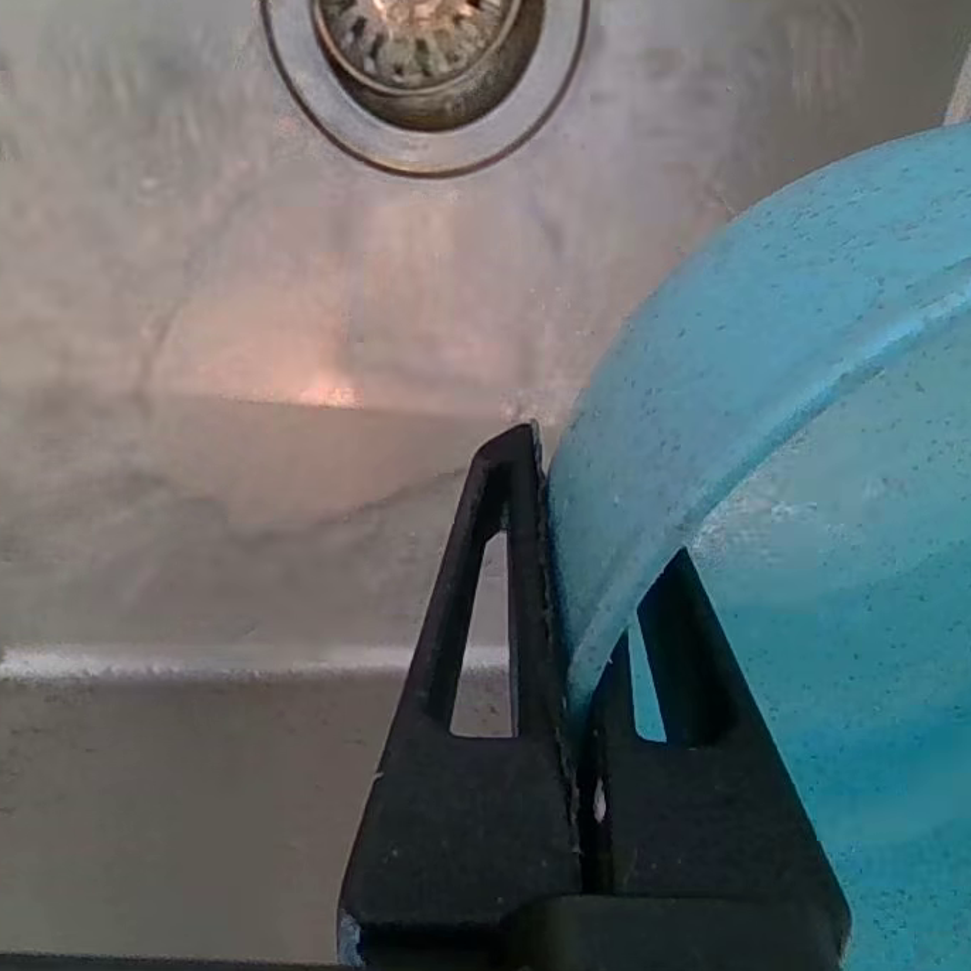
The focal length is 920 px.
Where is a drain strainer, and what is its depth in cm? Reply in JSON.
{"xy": [426, 62], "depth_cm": 33.2}
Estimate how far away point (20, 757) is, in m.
0.33
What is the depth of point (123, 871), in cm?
29.2
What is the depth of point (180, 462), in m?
0.36
